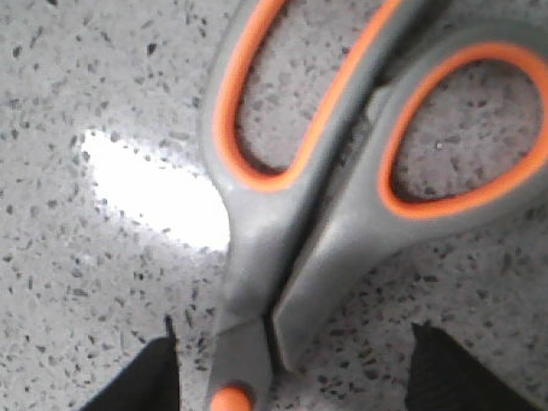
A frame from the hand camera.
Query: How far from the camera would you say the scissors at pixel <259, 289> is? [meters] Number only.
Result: 0.134
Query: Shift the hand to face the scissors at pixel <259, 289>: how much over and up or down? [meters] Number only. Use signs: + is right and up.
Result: -0.009, 0.008
